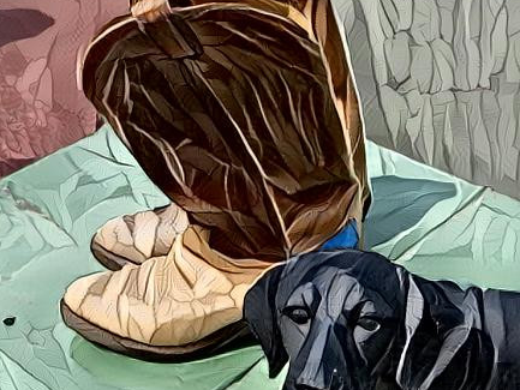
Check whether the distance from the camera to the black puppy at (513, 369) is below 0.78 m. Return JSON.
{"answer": false}
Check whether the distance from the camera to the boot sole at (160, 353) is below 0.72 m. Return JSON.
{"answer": false}
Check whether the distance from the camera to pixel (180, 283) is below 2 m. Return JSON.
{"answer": true}
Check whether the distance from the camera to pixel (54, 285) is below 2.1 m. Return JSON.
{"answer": true}
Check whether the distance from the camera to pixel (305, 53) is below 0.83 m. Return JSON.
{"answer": false}
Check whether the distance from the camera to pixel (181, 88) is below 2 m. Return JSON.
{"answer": true}
